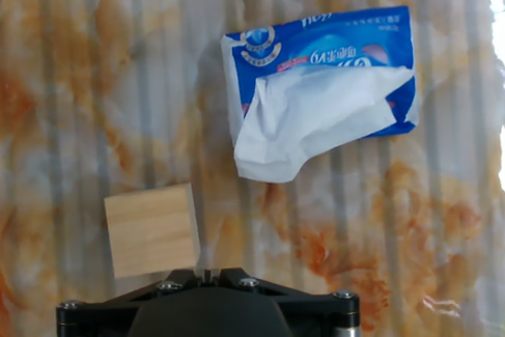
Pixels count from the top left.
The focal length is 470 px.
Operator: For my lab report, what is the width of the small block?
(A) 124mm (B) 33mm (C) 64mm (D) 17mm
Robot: (C)
